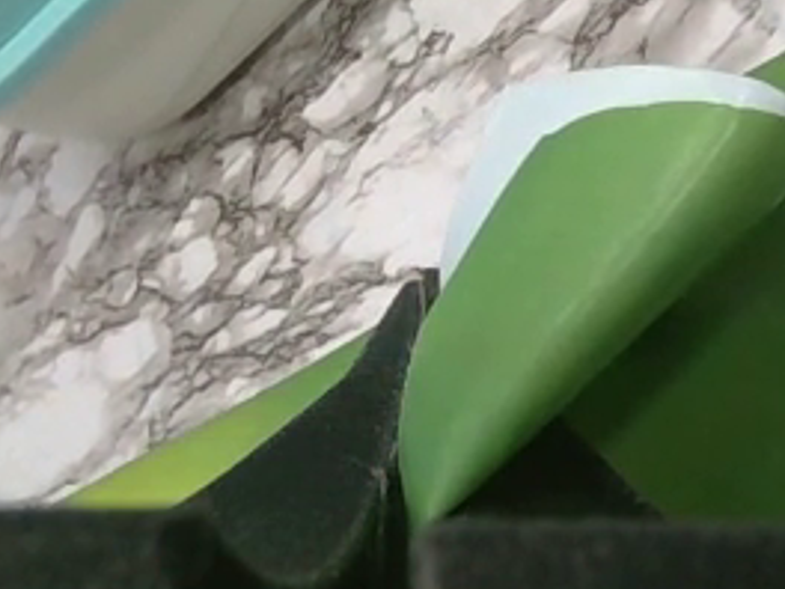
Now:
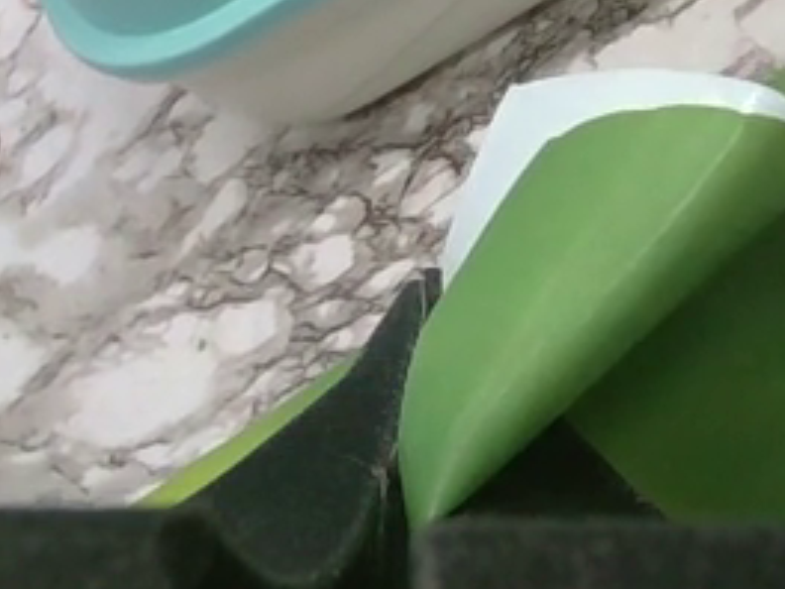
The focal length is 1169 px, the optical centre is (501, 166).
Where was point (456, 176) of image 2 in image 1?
[299, 155]
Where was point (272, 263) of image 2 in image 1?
[141, 280]
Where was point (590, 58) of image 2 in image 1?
[405, 6]
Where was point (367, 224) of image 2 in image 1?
[224, 221]
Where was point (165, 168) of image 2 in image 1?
[21, 208]
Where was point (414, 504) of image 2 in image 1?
on the gripper
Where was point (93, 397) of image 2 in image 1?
out of view
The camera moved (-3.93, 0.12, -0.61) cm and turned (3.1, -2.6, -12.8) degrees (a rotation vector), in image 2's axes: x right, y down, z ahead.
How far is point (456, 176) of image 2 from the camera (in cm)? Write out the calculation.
Same point in image 1: (299, 155)
Lens distortion: small
Corrected for the turn = (299, 155) rotated by (-3.1, 2.6, 12.8) degrees = (353, 179)
Shift in x = 353 - 456 = -103 px
Pixels from centre = 353 - 501 = -148 px
Depth = (focal length * move right - pixels from centre * move ahead) / shift = (1169 * (-3.93) - (-148) * (-0.61)) / (-103) = (-4594.17 - 90.28) / (-103) = -4684.45 / (-103) = 45.5 cm
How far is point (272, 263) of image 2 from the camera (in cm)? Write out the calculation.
Same point in image 1: (141, 280)
Lens distortion: small
Corrected for the turn = (141, 280) rotated by (-3.1, 2.6, 12.8) degrees = (173, 265)
Shift in x = 173 - 272 = -99 px
Pixels from centre = 173 - 501 = -328 px
Depth = (focal length * move right - pixels from centre * move ahead) / shift = (1169 * (-3.93) - (-328) * (-0.61)) / (-99) = (-4594.17 - 200.08) / (-99) = -4794.25 / (-99) = 48.4 cm
